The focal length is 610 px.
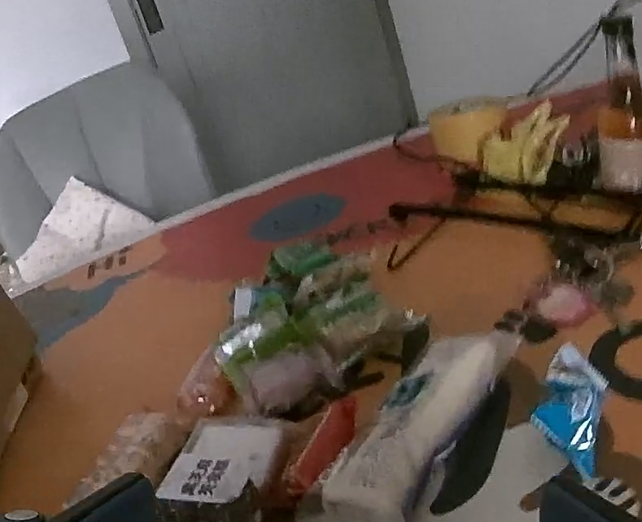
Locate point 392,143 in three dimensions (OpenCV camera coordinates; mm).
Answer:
(81, -135, 689)

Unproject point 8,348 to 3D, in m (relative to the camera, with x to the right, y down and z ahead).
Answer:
(-0.242, 0.061, 0.424)

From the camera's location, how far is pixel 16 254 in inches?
44.69

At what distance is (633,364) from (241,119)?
1.915 m

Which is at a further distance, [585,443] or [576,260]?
[576,260]

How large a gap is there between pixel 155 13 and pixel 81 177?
36.28 inches

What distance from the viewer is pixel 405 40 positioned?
76.80 inches

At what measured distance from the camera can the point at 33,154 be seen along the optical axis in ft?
3.860

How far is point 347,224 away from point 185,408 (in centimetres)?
24.3

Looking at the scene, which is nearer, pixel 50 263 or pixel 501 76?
pixel 50 263

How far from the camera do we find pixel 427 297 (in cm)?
40.3

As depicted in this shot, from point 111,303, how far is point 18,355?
0.426 feet

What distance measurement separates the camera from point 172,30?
1895 mm

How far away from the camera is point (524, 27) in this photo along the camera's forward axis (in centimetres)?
115.8

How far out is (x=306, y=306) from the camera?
0.400 metres

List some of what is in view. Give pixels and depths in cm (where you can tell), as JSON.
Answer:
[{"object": "long white pack", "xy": [424, 432], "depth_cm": 26.3}, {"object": "small blue wrapper", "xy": [570, 415], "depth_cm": 24.5}, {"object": "white label", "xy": [220, 472], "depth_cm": 27.5}, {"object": "small brown bottle", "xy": [627, 130], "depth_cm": 41.5}, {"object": "black wire rack", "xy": [554, 203]}, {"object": "thin red bar", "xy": [322, 448], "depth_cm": 28.3}]

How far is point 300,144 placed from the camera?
2155 millimetres
